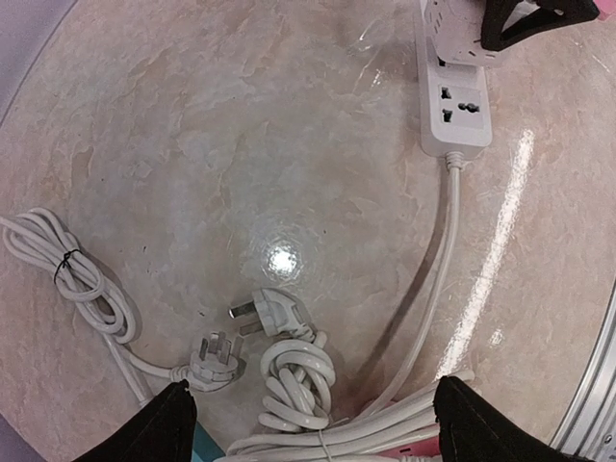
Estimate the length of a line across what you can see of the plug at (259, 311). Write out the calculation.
Physical size ≈ 5.7 cm
Opposite edges: (231, 309), (307, 316)
Apparent size = √((307 - 231)² + (316 - 309)²) = 76 px
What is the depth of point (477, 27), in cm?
16.2
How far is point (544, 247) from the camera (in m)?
0.234
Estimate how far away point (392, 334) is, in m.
0.237
